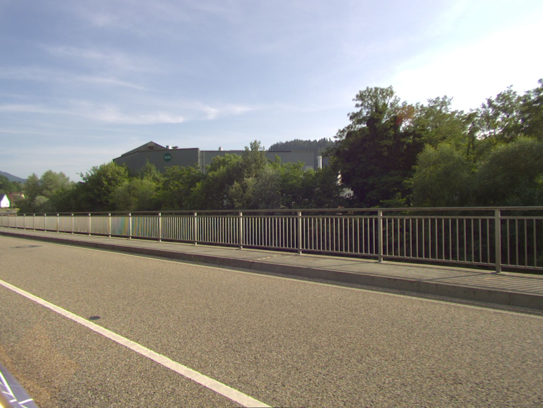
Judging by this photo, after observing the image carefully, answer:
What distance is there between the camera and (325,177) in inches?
1418

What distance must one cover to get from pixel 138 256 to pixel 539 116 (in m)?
40.2

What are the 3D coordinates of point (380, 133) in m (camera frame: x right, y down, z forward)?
(11.37, -7.10, 35.33)

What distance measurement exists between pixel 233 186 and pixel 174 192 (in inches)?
619

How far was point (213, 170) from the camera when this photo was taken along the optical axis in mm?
54767

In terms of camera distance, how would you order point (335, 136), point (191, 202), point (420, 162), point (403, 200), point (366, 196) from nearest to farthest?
point (403, 200), point (420, 162), point (366, 196), point (335, 136), point (191, 202)

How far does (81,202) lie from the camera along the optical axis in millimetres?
71249

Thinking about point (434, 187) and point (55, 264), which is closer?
point (55, 264)

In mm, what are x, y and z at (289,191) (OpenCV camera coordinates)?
(2104, -1332, 38554)

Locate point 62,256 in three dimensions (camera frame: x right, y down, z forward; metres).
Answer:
(-6.90, 1.70, 11.10)

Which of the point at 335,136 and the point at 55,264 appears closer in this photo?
the point at 55,264

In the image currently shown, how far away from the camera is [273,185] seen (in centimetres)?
3760

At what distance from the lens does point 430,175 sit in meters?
29.0

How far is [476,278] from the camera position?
2886 cm

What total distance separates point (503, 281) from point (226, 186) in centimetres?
2830

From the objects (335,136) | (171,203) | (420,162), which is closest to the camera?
(420,162)

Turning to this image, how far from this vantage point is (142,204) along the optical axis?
2169 inches

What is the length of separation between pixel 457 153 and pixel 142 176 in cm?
5924

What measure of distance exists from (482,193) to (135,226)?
82.0 ft

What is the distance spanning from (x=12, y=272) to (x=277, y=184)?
30705 mm

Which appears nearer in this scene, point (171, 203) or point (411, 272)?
point (411, 272)

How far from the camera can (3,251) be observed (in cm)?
1301

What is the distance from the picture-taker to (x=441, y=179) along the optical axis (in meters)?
28.7
